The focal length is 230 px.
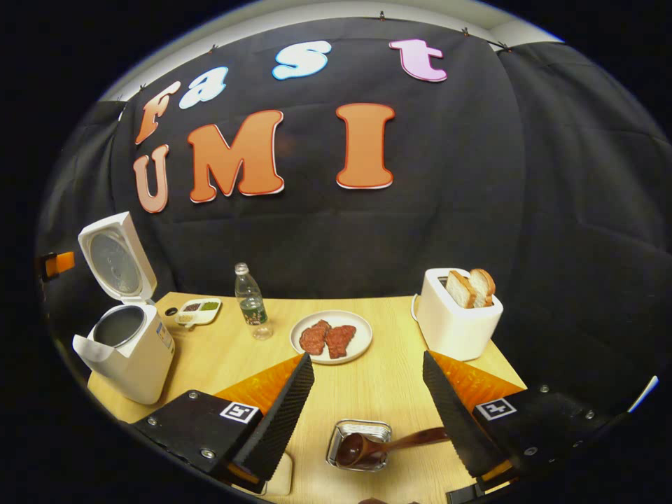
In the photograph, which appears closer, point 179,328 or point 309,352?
point 309,352

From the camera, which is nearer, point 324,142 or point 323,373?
point 323,373

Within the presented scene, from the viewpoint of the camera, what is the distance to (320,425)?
0.272 metres

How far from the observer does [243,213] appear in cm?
68.9

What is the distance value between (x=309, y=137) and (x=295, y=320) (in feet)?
2.018

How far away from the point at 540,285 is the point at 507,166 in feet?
1.604

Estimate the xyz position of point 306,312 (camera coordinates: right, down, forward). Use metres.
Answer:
(-0.092, 0.208, 0.664)

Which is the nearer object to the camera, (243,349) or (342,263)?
(243,349)

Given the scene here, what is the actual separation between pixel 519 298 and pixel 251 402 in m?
0.885

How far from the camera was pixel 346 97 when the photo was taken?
0.544 m

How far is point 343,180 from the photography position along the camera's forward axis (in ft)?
2.118

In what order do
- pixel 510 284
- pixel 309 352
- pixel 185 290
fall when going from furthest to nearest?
pixel 185 290 → pixel 510 284 → pixel 309 352

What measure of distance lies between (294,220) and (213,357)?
20.09 inches

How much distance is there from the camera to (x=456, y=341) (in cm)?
35.0

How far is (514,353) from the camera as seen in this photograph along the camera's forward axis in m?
0.575

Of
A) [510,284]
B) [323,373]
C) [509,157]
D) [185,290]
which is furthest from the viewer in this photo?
[185,290]

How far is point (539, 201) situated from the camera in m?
0.500

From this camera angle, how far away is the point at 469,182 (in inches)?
24.14

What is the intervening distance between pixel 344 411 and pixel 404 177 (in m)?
0.694

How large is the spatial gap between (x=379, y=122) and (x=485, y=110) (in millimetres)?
402

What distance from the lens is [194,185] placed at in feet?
2.135

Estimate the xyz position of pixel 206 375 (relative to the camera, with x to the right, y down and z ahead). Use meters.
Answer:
(-0.314, 0.316, 0.384)

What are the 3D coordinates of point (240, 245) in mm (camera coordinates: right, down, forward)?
(-331, -27, 729)
